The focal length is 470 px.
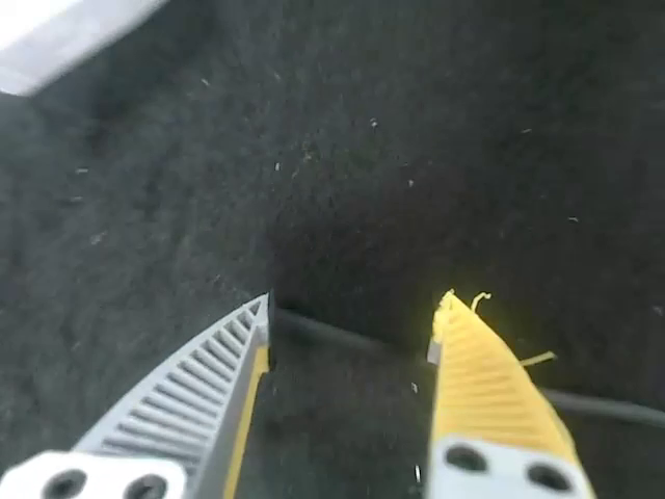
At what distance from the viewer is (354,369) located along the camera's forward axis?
0.455 feet

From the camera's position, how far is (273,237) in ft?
0.430

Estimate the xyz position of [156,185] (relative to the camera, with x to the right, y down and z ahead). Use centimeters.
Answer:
(-4.4, -1.5, 12.8)

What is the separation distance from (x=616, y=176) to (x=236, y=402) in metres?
0.118

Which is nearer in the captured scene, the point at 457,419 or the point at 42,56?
the point at 457,419

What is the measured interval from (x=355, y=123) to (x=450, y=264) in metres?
0.048

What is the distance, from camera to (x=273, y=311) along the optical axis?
0.128m

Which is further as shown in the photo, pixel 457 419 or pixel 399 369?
pixel 399 369

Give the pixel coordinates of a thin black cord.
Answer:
(343, 337)

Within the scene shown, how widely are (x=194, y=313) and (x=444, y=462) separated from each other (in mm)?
82

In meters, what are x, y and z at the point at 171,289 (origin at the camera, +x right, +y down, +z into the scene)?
(-0.041, 0.013, 0.132)

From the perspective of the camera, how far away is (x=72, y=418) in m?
0.137

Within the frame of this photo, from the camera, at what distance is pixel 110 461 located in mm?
73

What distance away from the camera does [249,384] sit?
104 millimetres

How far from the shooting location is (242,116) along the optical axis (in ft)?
0.413

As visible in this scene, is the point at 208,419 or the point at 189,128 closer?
the point at 208,419

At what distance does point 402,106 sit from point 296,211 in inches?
1.58

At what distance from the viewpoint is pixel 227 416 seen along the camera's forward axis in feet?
0.289
